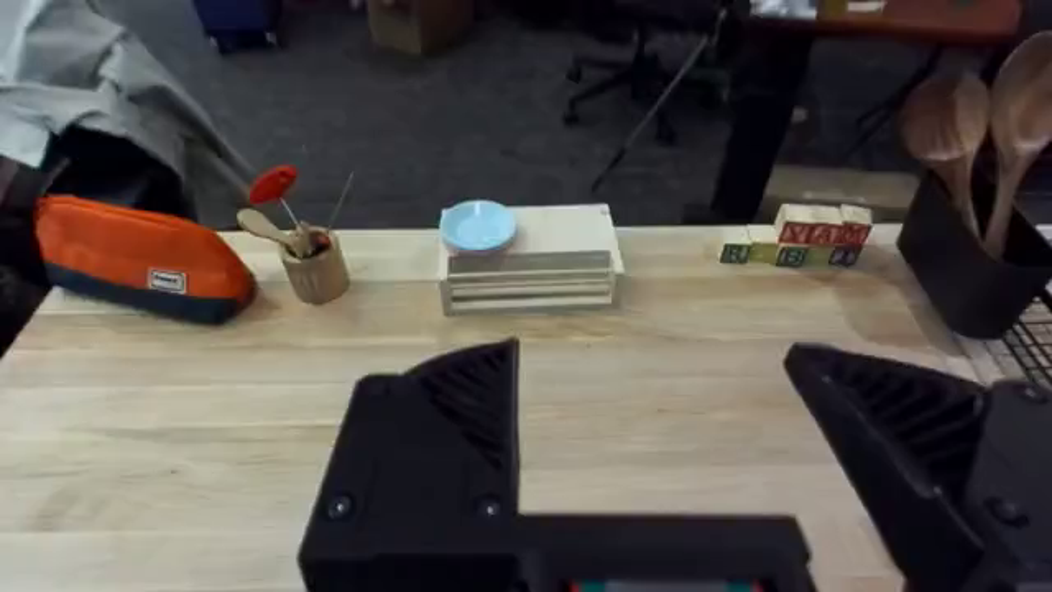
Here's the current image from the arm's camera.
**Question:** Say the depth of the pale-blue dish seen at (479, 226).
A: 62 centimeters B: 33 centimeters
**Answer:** A

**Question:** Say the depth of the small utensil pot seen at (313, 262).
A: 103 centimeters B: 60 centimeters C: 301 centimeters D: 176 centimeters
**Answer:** B

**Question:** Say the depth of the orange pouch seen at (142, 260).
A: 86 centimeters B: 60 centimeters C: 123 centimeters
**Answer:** B

